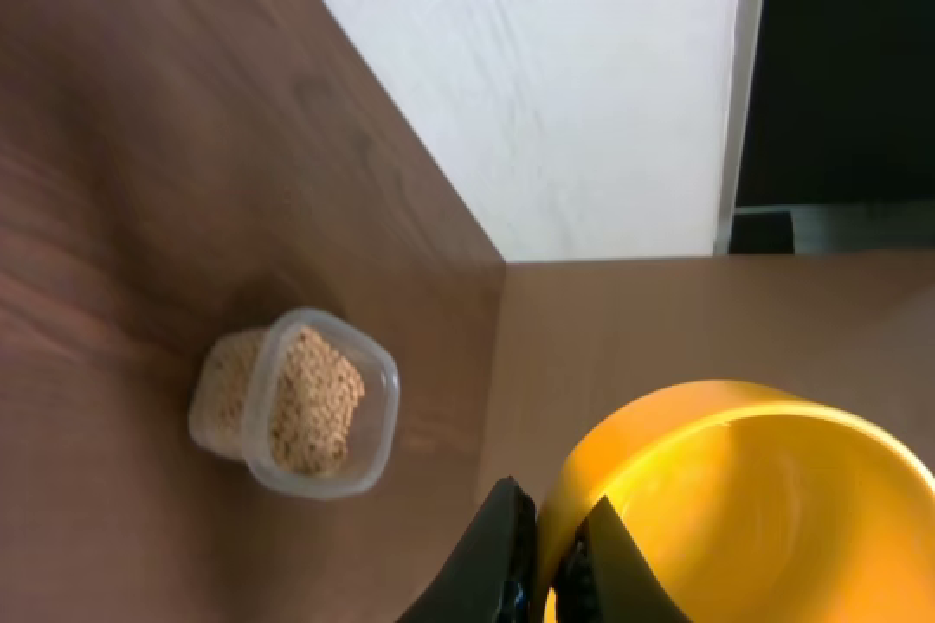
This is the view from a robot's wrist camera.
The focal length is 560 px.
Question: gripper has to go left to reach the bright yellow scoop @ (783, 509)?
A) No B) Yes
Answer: A

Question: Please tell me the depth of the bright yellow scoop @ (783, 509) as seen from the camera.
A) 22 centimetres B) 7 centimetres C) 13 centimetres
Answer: C

